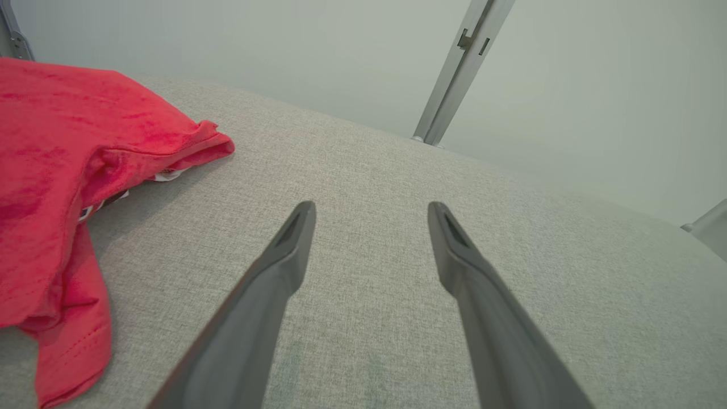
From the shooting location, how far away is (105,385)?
0.127 meters

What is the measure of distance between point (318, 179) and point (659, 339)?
1.164 ft

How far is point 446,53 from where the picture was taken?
588 mm

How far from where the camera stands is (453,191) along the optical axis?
325mm

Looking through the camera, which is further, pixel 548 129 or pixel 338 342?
pixel 548 129

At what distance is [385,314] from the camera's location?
0.624 feet

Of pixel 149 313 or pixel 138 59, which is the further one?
pixel 138 59

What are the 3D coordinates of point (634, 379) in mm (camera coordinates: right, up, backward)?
(213, -144, -204)

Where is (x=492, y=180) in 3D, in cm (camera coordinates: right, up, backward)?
(17.7, 2.2, -38.1)

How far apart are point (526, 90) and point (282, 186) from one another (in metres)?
0.627

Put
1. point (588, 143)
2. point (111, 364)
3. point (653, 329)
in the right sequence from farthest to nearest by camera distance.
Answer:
point (588, 143) → point (653, 329) → point (111, 364)

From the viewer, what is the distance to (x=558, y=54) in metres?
0.575

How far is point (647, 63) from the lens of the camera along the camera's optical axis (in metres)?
0.574

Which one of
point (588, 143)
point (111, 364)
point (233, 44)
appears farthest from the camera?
point (588, 143)

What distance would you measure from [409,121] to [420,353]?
1.945 feet

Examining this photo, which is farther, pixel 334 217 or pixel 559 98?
pixel 559 98

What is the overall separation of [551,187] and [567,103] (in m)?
0.353

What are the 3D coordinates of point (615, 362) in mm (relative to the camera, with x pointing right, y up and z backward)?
(203, -133, -211)

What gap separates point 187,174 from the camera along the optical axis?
0.232 meters

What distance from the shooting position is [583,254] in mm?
302

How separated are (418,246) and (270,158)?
165 millimetres

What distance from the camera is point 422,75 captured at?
61.8 cm

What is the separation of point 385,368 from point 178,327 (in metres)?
0.123
